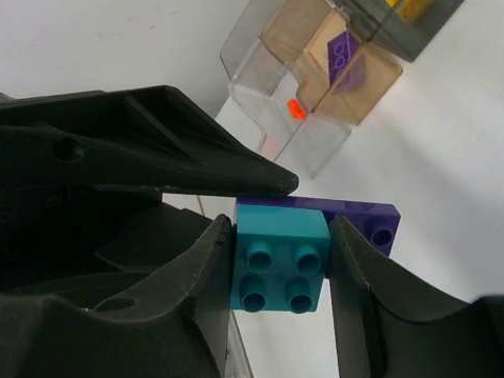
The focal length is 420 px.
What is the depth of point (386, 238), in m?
0.16
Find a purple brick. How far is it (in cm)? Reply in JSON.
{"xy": [375, 220], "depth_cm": 15.7}
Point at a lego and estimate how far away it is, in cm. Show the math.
Pixel: (281, 241)
Endpoints: (278, 310), (284, 207)
Size in pixels = √((284 − 278)² + (310 − 207)²) = 103 px
True size ≈ 3.5 cm
Depth = focal length × true size / size in pixels = 420 × 3.5 / 103 = 14.3 cm
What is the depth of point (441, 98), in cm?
35.7
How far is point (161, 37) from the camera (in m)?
0.64
